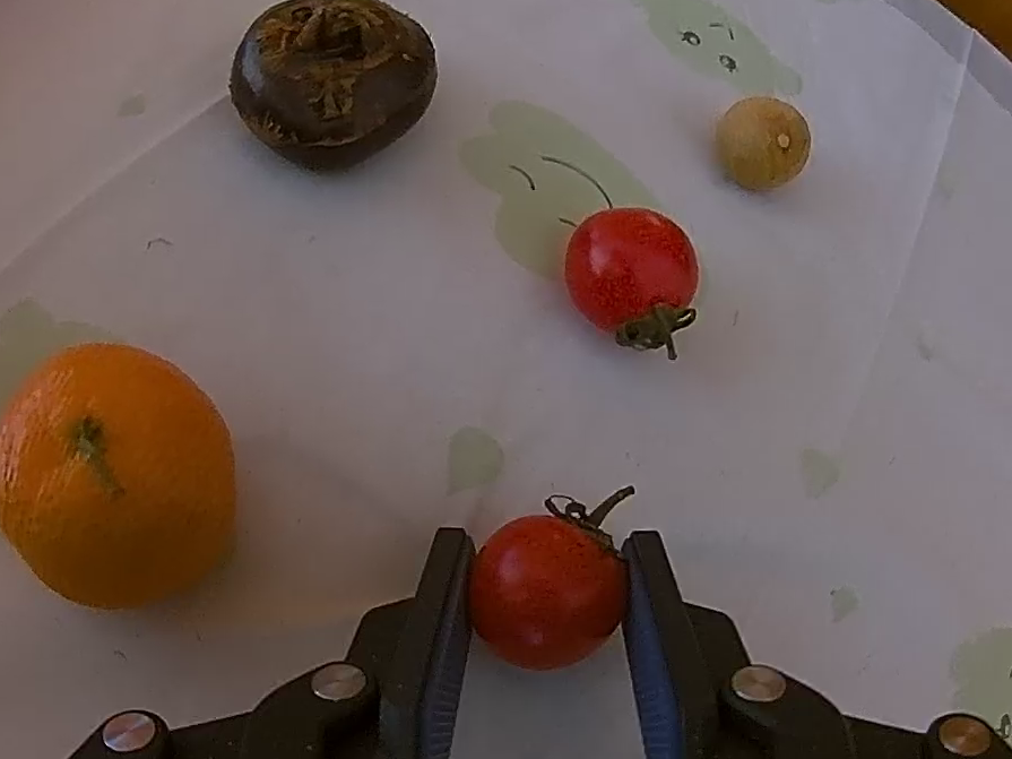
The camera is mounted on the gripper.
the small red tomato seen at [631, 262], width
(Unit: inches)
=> The small red tomato seen at [631, 262]: about 1.1 inches.
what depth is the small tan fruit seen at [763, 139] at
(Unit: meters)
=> I'd say 0.169 meters.
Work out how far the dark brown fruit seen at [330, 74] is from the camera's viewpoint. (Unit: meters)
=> Roughly 0.132 meters.
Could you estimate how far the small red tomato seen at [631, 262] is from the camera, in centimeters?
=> Around 13.7 centimeters.
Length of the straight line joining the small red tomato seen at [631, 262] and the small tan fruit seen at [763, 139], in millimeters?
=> Roughly 63 millimeters in a straight line.
